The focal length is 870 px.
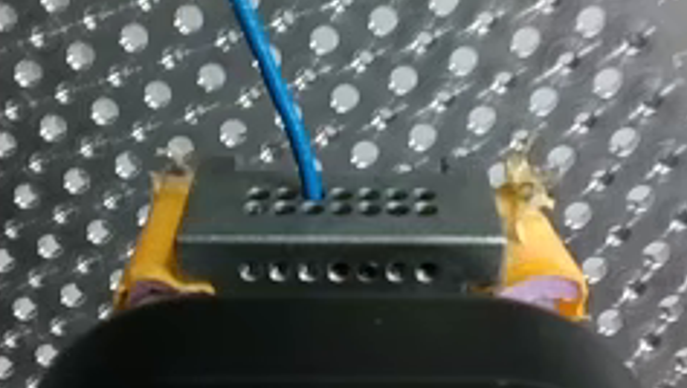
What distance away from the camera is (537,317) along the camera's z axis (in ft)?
0.286

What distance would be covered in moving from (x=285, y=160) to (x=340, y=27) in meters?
0.049

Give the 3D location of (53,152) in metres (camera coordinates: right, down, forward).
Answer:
(-0.101, -0.015, 0.302)

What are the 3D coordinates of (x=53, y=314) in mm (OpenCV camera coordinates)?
(-107, 44, 324)

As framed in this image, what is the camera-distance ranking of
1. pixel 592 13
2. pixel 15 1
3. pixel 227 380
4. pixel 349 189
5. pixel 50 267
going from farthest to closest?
pixel 50 267
pixel 15 1
pixel 592 13
pixel 349 189
pixel 227 380

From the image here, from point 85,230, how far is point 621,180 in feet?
0.607

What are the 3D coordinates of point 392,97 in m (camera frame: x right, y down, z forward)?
(0.016, -0.032, 0.280)

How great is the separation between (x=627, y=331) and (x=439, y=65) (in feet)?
0.365

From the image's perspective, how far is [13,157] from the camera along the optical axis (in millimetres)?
305

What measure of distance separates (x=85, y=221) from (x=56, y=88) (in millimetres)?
49

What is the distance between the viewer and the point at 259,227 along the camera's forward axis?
0.377 feet

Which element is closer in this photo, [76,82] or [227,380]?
[227,380]

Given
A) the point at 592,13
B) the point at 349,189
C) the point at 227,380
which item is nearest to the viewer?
the point at 227,380

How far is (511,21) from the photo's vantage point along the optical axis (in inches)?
10.55

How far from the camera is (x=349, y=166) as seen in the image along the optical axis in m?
0.291

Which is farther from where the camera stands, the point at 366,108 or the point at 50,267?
the point at 50,267

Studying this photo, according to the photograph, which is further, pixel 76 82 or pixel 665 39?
pixel 76 82

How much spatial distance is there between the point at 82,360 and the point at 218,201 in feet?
0.136

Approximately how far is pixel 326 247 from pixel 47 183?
0.219 meters

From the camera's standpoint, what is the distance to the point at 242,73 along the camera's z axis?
0.932 ft

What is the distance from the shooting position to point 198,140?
294 millimetres

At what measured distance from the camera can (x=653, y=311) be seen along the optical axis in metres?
0.293

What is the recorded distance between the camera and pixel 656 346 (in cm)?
29.7
